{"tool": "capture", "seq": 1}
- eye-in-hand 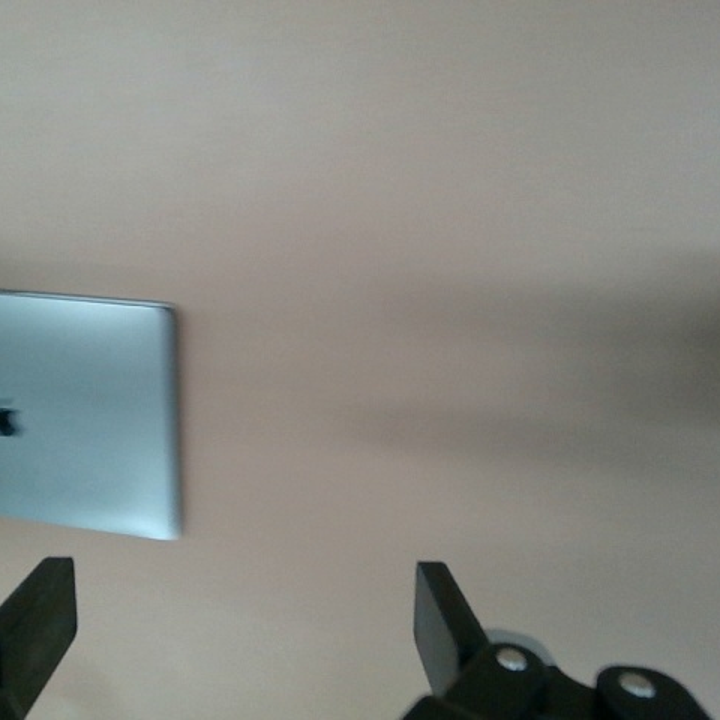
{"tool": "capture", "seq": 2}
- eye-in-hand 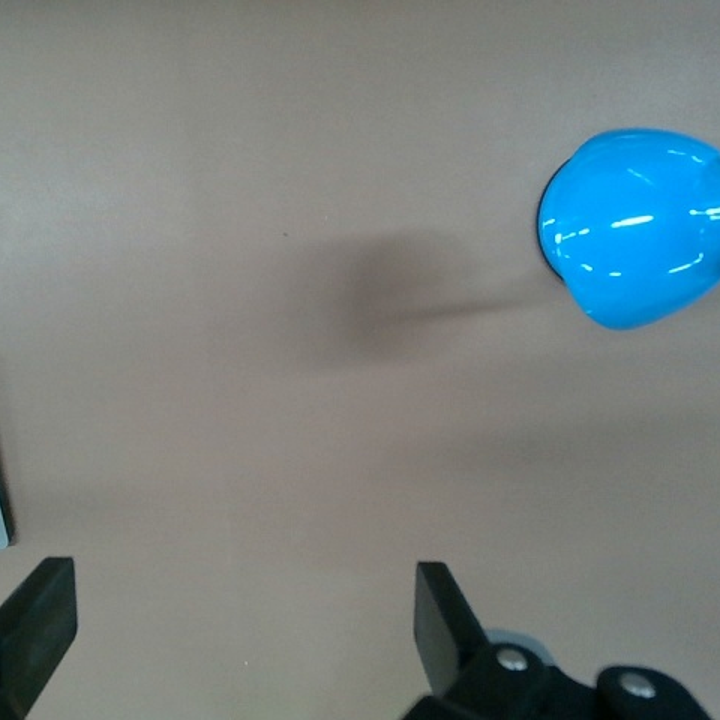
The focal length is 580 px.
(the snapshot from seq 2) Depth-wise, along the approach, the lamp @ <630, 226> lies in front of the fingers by one hundred sixty-seven millimetres.
